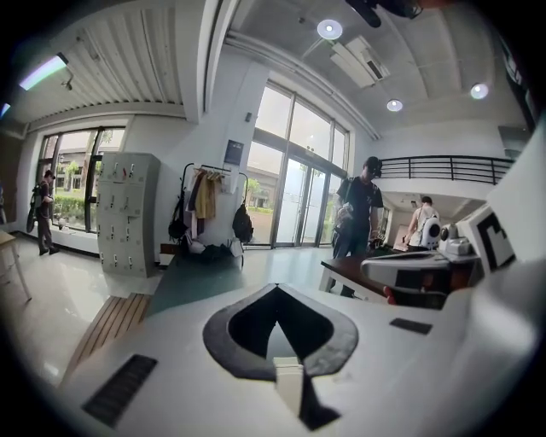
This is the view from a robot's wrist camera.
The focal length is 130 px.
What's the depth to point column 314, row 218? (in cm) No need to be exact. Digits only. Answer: 357
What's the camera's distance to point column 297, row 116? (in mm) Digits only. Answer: 2853
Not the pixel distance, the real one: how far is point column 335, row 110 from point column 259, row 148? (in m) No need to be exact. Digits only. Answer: 2.80
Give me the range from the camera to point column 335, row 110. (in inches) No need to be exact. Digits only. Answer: 118
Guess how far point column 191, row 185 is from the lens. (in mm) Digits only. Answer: 1615
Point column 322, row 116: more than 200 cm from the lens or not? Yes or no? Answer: yes
